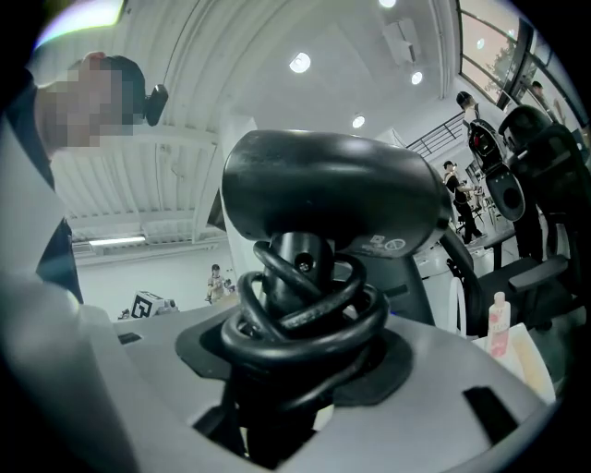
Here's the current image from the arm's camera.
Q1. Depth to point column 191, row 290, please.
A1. 2.909 metres, roughly.

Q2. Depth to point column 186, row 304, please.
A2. 2.649 metres, roughly.

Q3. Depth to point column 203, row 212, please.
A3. 2.294 metres, roughly.

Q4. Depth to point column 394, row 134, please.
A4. 4.217 metres, roughly.

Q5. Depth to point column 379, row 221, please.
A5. 0.084 metres, roughly.

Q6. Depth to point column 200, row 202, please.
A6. 2.048 metres, roughly.

